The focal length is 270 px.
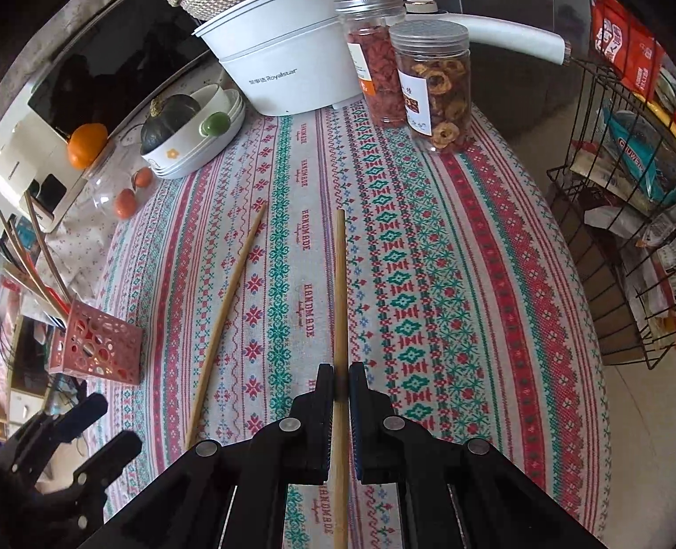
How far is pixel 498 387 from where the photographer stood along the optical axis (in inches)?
5.13

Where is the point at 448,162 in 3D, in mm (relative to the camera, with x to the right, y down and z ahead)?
(96, -100, 212)

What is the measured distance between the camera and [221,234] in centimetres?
25.7

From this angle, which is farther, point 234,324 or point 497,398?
point 234,324

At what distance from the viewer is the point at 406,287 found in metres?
0.177

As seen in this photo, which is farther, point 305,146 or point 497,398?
point 305,146

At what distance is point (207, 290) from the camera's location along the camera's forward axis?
0.764ft

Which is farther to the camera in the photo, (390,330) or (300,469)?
(390,330)

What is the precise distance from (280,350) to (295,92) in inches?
10.75

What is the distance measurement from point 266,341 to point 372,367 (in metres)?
0.081

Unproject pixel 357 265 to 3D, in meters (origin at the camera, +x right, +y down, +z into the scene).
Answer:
(0.014, -0.007, 0.197)

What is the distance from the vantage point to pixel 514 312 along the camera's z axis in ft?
0.477

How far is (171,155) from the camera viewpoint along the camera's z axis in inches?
11.10

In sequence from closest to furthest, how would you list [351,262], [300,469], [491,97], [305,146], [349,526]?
1. [300,469]
2. [349,526]
3. [351,262]
4. [305,146]
5. [491,97]

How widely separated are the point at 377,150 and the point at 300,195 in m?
0.085

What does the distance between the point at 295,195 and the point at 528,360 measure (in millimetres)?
230

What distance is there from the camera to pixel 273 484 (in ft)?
0.149

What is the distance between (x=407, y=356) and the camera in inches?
6.23

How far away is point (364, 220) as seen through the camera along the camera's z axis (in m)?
0.212

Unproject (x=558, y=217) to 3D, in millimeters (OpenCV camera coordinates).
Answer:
(320, -94, 297)

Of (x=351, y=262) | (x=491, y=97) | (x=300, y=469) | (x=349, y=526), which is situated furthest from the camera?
(x=491, y=97)

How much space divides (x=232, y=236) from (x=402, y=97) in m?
0.210
